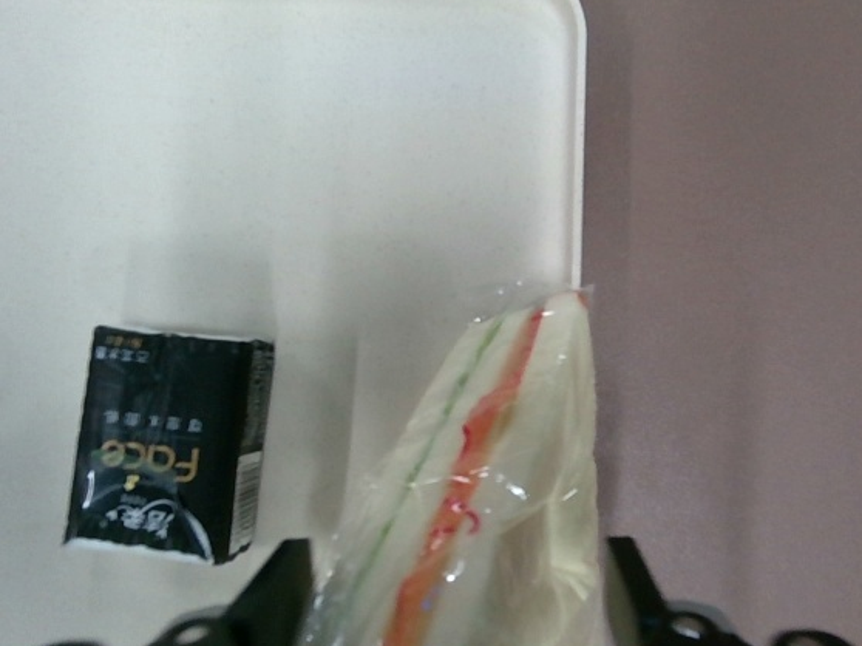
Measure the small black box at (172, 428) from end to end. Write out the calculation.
Actual size ≈ 7.0 cm
Edge pixels: (157, 551), (185, 335)
Size in pixels = √((185 - 157)² + (551 - 335)²) = 218 px
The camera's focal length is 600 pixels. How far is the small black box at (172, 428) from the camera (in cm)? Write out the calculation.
Depth = focal length · actual size / size in pixels = 600 · 7.0 / 218 = 19.3 cm
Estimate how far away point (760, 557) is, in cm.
21.6
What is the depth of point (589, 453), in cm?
19.4
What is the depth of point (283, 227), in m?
0.223
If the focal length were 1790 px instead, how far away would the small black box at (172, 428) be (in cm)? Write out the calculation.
Depth = focal length · actual size / size in pixels = 1790 · 7.0 / 218 = 57.5 cm
